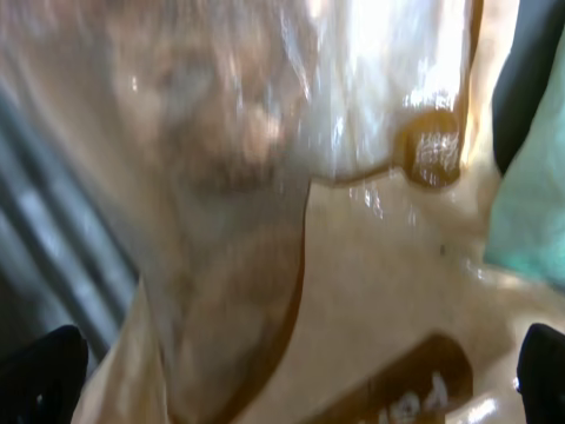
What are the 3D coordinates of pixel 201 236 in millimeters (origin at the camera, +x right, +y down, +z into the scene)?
(-24, 7, 115)

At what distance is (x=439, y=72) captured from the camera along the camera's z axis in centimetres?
10.5

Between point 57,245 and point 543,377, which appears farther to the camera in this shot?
point 57,245

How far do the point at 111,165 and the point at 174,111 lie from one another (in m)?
0.024

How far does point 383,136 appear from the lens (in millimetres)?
108

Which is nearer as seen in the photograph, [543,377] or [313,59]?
[543,377]

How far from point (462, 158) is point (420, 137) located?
0.013 meters

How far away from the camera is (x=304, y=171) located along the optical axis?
112mm

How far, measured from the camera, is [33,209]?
0.365ft

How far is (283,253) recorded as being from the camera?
0.115 m

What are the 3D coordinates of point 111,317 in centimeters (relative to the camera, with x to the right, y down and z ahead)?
(-5.4, 3.3, 12.1)

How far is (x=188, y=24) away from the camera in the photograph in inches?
4.00

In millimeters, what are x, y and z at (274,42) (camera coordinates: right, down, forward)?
(-2, -46, 103)

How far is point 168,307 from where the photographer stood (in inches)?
4.66

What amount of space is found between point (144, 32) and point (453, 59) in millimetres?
84

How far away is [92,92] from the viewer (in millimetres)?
105

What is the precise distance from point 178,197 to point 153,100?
0.028 m

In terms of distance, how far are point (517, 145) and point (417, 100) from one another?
1.34 inches

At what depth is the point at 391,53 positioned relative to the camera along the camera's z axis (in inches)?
4.12

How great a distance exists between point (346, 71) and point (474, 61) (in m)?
0.036
